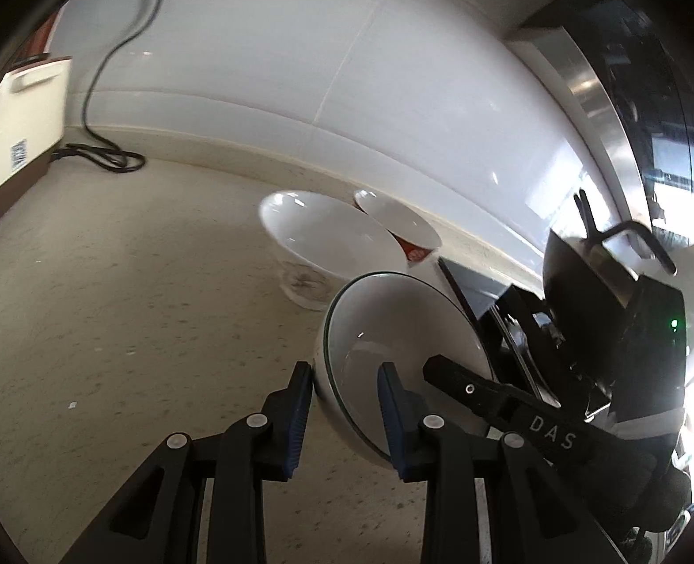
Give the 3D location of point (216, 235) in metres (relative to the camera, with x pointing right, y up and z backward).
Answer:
(-0.119, 0.043, -0.227)

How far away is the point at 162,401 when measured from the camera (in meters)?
0.108

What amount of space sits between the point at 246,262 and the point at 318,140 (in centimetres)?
22.8

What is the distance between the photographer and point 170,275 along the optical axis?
0.171m

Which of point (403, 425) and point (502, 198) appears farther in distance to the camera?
point (502, 198)

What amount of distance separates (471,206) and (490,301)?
0.621ft

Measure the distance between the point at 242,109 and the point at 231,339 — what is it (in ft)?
1.019

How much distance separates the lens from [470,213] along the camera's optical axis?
1.505ft

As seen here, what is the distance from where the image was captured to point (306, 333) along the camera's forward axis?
18.9 cm

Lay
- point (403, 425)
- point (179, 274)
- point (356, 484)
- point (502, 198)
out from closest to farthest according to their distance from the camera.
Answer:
point (403, 425)
point (356, 484)
point (179, 274)
point (502, 198)

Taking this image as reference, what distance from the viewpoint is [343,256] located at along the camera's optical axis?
0.795ft

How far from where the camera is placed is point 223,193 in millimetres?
288

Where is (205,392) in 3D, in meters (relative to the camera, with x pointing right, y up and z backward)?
(-0.077, -0.059, -0.125)

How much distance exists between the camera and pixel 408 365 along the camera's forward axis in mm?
156

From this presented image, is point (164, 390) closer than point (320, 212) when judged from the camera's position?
Yes

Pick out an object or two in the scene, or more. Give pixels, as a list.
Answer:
- dark wok (582, 303)
- black cord (101, 158)
- red-banded white bowl (401, 228)

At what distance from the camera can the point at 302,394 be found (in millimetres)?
91

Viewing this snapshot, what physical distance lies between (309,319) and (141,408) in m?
0.133
